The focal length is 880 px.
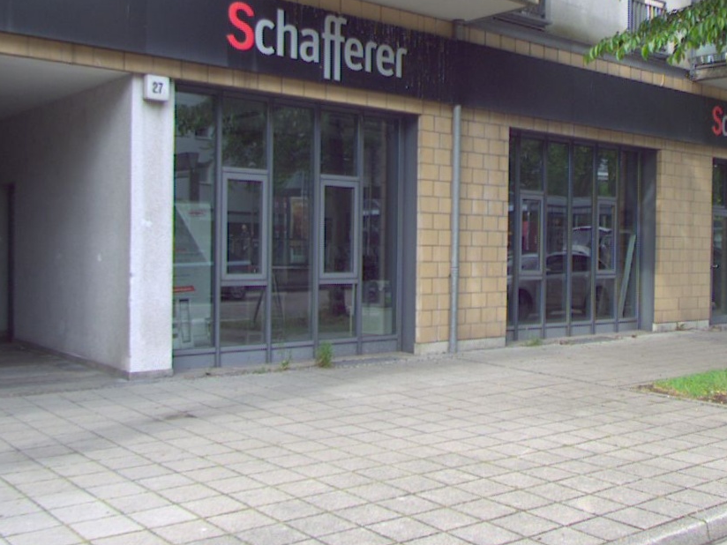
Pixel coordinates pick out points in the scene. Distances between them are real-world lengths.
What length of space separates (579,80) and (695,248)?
4.14 m

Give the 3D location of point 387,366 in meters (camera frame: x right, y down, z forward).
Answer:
(0.29, 1.02, 9.95)

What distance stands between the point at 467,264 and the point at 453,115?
6.15ft

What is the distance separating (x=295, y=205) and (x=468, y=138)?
354 inches

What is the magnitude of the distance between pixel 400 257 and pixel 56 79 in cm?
459

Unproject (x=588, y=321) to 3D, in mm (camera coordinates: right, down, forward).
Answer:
(3599, 752, 13787)

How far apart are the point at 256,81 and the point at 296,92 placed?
1.75 feet

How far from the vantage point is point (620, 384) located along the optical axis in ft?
29.8

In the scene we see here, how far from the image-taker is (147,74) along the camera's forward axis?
28.8ft

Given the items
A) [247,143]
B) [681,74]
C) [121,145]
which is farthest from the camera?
[247,143]

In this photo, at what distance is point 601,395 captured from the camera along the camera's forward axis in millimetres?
8325

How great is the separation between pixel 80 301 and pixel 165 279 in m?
1.06

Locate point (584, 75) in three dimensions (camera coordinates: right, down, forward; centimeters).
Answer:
(326, -279, 1272)

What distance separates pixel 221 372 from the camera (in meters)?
9.34

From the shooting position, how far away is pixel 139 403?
7747 millimetres

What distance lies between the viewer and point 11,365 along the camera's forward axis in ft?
31.9

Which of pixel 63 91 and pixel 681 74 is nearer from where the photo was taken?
pixel 63 91

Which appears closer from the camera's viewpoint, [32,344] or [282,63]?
[282,63]

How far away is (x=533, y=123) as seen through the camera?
40.2 feet

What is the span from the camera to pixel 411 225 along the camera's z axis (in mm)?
11311

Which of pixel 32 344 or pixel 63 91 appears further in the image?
pixel 32 344

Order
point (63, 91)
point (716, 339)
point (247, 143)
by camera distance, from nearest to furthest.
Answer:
point (63, 91)
point (716, 339)
point (247, 143)

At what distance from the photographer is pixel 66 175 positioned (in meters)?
10.3
